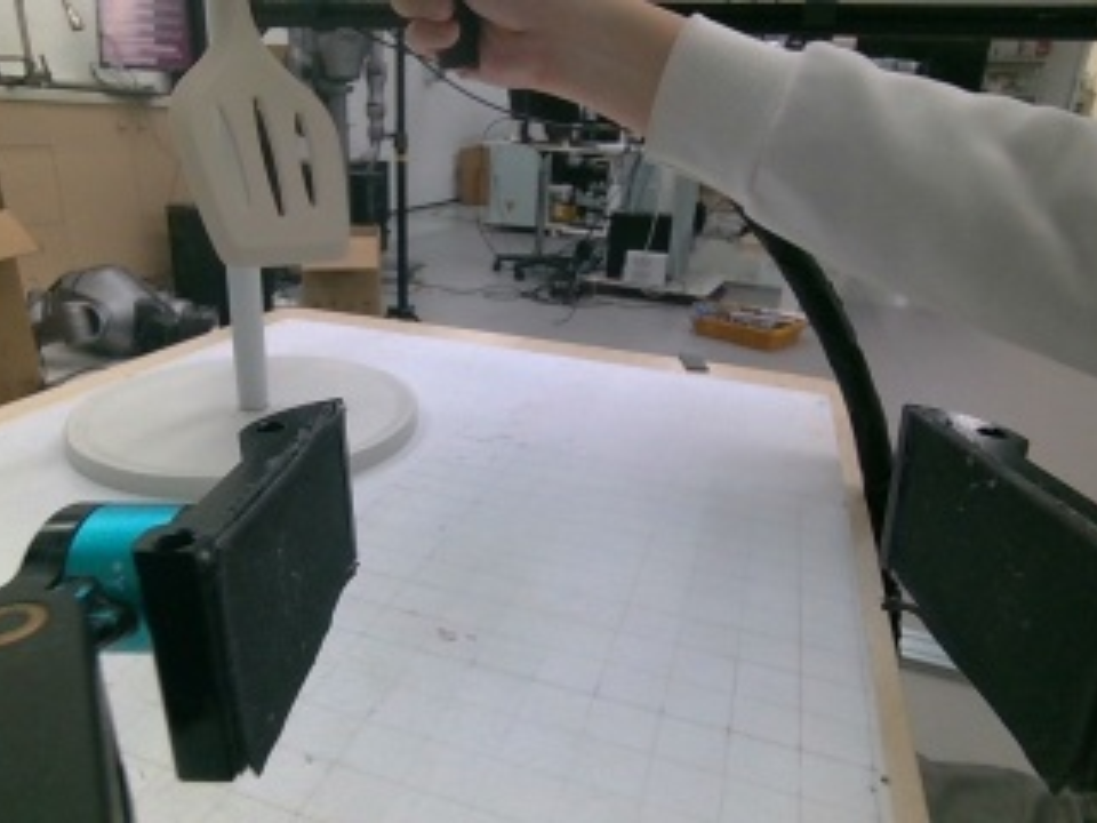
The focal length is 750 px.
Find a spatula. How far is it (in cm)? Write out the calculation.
Position in the image: (248, 114)
Edge pixels: (200, 214), (343, 178)
Span in the image = sqrt((343 - 200)^2 + (214 - 178)^2) = 147 px
True span ≈ 6.9 cm
Distance = focal length * true span / span in the image = 750 * 6.9 / 147 = 35.2 cm
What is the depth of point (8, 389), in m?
2.048
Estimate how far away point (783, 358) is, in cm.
296.8
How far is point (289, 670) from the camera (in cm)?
7.4
